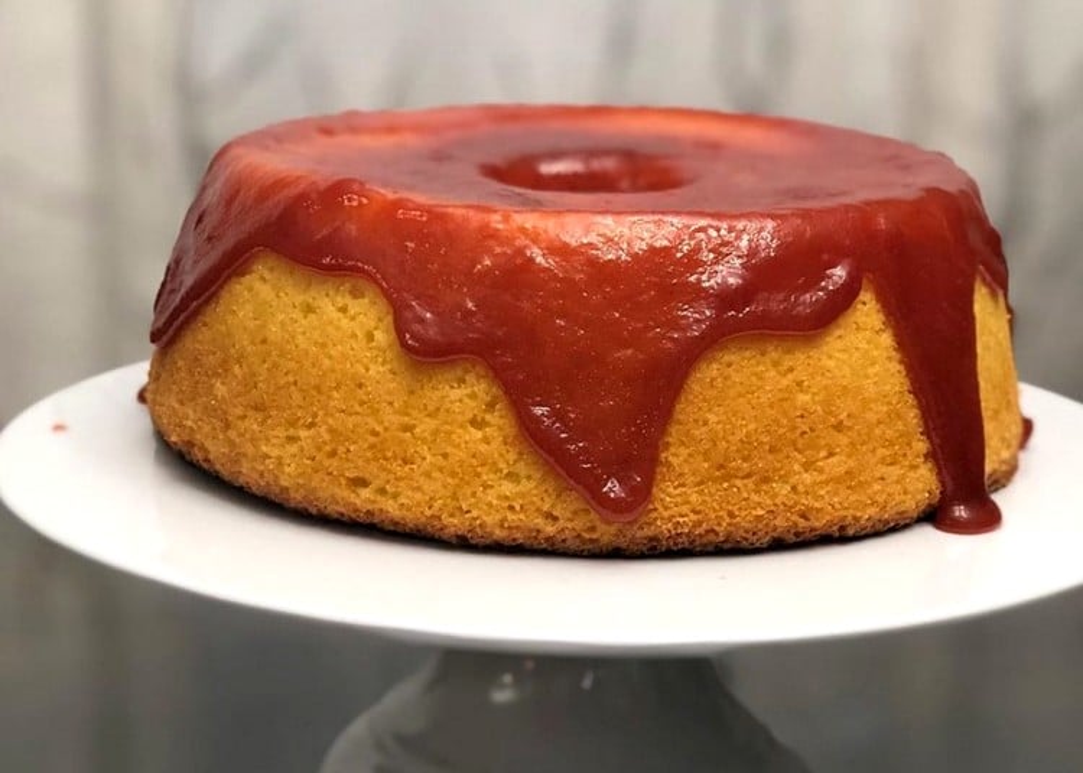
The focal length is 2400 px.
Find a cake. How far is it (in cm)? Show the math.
Position in the image: (594, 330)
Endpoints: (161, 308), (1005, 351)
Apparent size = sqrt((1005 - 161)^2 + (351 - 308)^2) = 845 px
Physical size ≈ 23.3 cm
Depth = focal length * physical size / apparent size = 2400 * 23.3 / 845 = 66.2 cm
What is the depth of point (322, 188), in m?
0.67
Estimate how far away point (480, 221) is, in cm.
64.9
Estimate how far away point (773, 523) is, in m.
0.66
